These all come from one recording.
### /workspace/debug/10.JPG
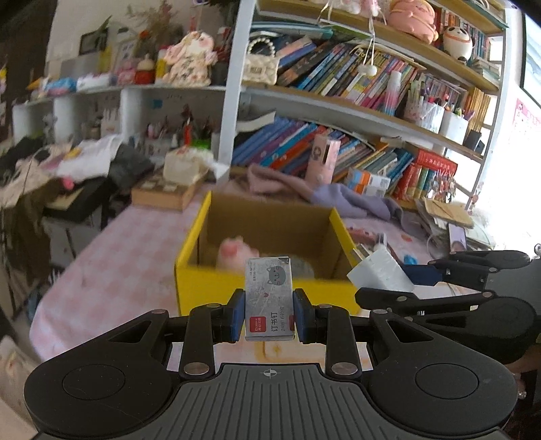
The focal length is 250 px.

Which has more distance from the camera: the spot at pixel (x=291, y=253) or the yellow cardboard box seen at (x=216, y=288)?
It's the spot at pixel (x=291, y=253).
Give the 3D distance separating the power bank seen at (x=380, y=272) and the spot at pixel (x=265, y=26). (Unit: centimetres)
Best guess: 71.7 cm.
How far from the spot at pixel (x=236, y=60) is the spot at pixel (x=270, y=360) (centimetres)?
71.1 cm or so.
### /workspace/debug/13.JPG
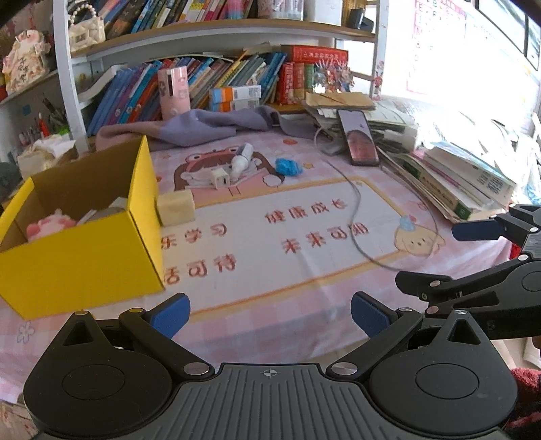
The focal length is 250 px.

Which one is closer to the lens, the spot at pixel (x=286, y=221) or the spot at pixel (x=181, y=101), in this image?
I'd say the spot at pixel (x=286, y=221).
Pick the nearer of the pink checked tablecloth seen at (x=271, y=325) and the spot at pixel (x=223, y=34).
Closer: the pink checked tablecloth seen at (x=271, y=325)
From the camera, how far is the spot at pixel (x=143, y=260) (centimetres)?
23.1 cm or so.
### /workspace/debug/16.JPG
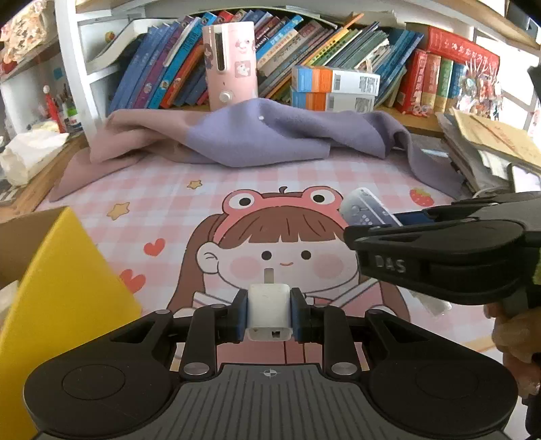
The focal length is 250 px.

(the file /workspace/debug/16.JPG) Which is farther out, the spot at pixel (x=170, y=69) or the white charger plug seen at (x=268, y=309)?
The spot at pixel (x=170, y=69), I'd say.
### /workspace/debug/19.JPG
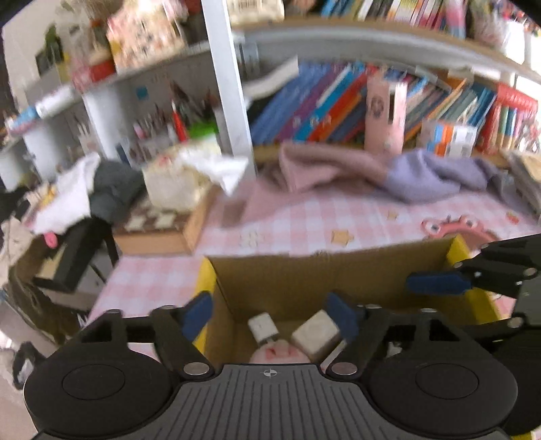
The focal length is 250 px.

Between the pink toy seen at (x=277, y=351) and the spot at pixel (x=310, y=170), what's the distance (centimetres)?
It's about 31.0 cm.
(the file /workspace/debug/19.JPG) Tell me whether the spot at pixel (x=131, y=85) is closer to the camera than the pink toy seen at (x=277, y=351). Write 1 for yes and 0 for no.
0
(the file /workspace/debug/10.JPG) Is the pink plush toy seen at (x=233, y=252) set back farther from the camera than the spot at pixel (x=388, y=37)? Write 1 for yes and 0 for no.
0
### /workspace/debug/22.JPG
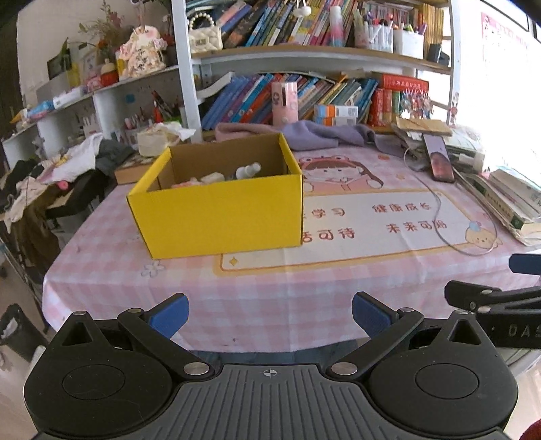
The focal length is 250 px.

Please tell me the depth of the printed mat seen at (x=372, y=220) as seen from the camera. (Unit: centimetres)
Depth: 42.3 cm.
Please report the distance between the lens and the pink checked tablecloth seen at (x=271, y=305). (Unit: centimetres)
About 34.2 cm.
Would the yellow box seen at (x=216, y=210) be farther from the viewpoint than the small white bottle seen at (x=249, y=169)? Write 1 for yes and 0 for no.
0
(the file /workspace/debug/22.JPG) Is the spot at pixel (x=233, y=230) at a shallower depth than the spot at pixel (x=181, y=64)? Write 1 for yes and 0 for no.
1
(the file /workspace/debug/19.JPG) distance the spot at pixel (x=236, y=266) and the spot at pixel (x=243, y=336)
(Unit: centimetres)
About 10.0 cm.
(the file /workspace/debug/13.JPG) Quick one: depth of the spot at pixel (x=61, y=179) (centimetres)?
It's about 30.5 cm away.
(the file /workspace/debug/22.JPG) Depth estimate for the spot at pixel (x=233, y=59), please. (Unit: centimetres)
69.2 cm.
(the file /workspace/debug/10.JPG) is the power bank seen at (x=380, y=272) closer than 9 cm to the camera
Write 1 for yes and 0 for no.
0
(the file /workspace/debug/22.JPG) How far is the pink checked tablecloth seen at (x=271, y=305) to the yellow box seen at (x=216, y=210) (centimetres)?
My estimate is 14.9 cm.
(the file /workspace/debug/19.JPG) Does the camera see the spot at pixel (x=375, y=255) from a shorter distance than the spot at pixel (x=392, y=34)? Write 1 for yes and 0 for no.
1
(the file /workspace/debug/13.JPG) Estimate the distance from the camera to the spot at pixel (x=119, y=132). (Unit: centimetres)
It's 52.0 cm away.
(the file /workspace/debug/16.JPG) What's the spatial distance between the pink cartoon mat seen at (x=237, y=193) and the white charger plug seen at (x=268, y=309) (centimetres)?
It's about 20.6 cm.
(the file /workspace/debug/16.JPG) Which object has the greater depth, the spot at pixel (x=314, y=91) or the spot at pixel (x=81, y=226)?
I'd go with the spot at pixel (x=314, y=91).
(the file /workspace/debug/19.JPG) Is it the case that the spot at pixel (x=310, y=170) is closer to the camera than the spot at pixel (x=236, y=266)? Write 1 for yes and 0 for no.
0
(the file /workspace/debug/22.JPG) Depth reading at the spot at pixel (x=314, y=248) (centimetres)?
Somewhere near 37.4 cm.
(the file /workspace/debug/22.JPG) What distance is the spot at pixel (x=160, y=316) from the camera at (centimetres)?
Roughly 10.3 cm from the viewpoint.
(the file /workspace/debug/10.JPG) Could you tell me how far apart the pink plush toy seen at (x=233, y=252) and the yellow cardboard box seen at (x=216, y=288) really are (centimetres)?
9.3 cm
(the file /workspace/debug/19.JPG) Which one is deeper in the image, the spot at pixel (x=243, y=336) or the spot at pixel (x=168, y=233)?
It's the spot at pixel (x=168, y=233).
